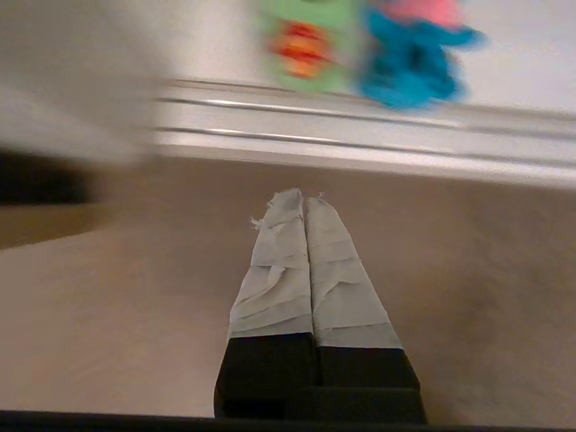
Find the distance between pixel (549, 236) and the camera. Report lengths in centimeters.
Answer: 71.4 cm
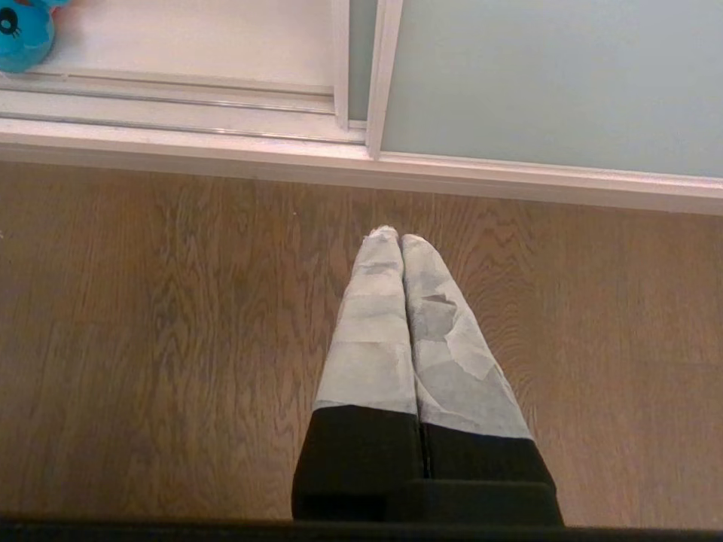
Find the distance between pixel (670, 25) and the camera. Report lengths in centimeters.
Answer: 41.6 cm
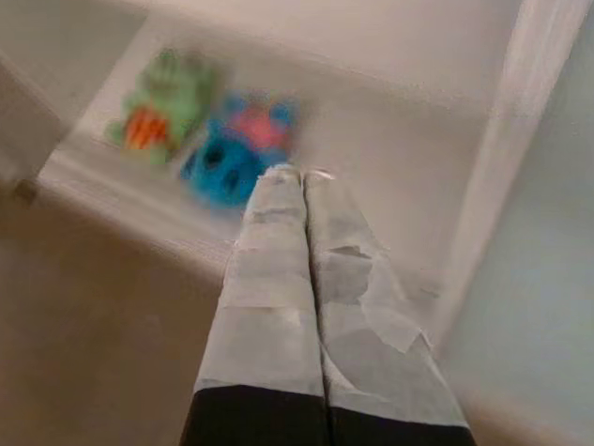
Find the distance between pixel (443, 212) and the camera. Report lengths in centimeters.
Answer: 87.6 cm
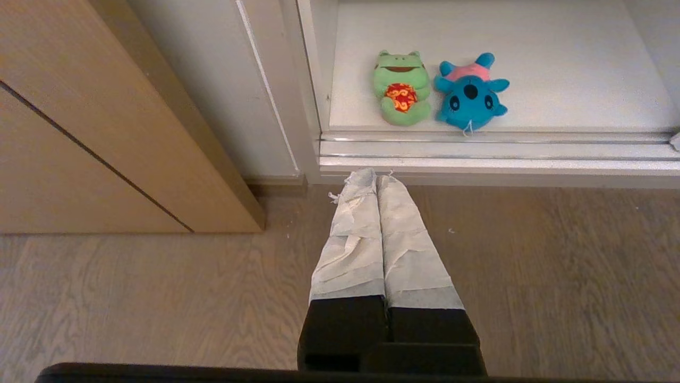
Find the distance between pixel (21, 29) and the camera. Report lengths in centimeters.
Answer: 29.1 cm
